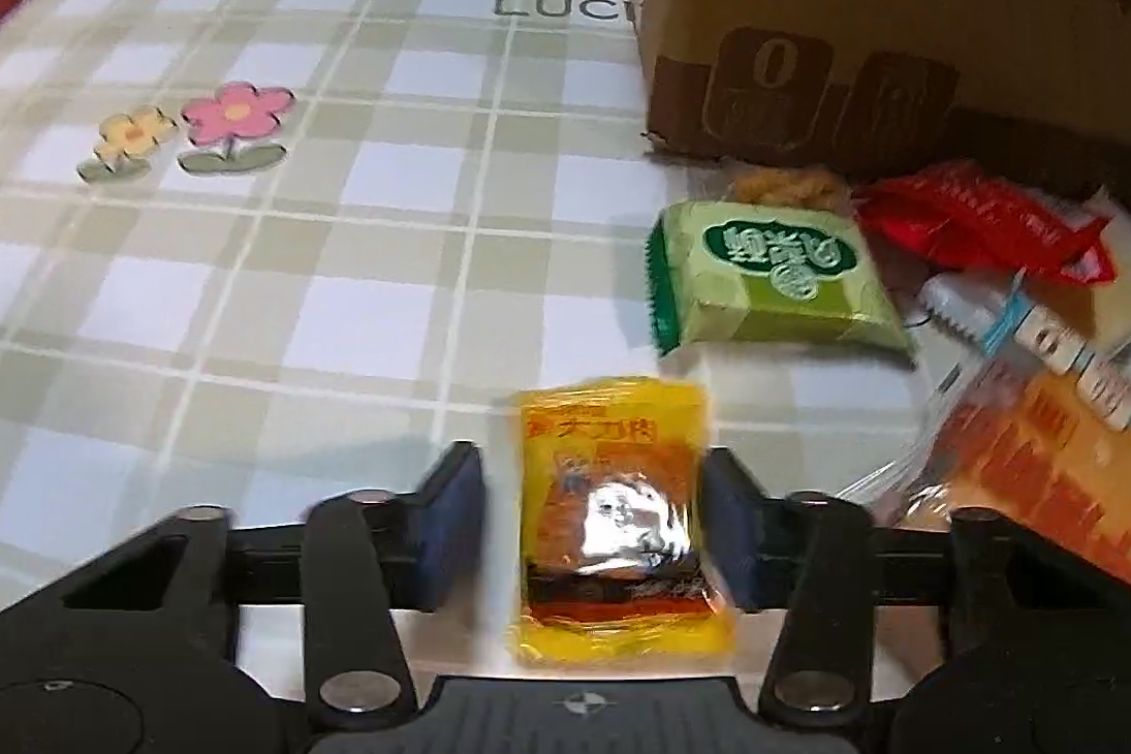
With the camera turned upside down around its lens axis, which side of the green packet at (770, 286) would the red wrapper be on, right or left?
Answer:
Left
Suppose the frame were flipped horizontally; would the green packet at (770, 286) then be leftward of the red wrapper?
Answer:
No
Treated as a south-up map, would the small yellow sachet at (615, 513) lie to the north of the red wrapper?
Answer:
Yes
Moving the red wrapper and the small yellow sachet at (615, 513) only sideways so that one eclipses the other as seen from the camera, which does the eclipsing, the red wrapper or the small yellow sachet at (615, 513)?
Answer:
The small yellow sachet
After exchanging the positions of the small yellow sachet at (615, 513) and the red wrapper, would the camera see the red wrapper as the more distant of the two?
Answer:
No
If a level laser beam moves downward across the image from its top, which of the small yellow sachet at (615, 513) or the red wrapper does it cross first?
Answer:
The red wrapper
